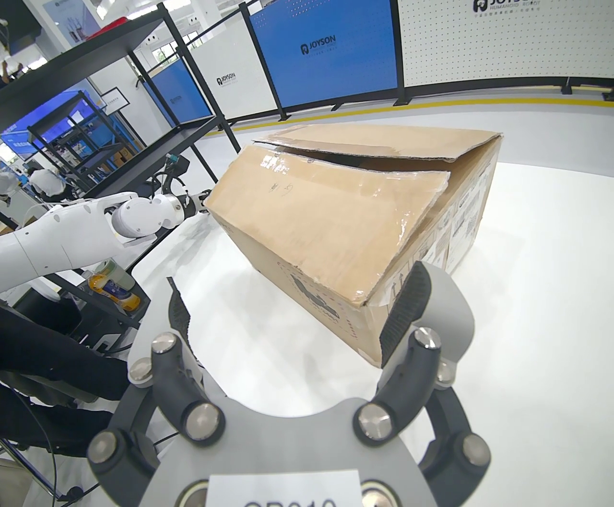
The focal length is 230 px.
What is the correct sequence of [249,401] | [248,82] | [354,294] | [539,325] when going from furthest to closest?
[248,82]
[249,401]
[539,325]
[354,294]

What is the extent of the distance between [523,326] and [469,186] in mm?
177

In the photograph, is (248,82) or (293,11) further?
(248,82)

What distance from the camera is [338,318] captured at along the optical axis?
242 mm

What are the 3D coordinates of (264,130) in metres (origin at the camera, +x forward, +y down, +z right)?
(2.852, -1.575, -0.382)

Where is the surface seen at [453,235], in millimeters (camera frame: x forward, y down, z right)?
(239, -23, 169)

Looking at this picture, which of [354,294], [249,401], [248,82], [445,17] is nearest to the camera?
[354,294]

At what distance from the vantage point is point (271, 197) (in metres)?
0.277

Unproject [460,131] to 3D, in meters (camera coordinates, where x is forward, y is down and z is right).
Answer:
(0.222, -0.128, 0.169)

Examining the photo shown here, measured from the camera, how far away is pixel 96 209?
1.389ft

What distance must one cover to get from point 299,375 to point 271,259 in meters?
0.161

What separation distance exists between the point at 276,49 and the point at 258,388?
10.147 feet

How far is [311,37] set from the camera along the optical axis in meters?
2.056

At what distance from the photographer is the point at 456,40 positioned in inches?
60.60

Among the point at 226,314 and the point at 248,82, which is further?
the point at 248,82

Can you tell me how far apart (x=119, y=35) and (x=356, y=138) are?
798 millimetres

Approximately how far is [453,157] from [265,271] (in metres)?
0.295

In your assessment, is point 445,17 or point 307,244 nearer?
point 307,244

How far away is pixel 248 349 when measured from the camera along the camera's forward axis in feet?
1.192

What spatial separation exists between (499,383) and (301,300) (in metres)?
0.239

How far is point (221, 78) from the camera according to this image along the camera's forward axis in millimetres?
2941

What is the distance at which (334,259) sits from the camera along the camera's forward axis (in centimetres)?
19.3

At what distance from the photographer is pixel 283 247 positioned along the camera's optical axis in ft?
0.760
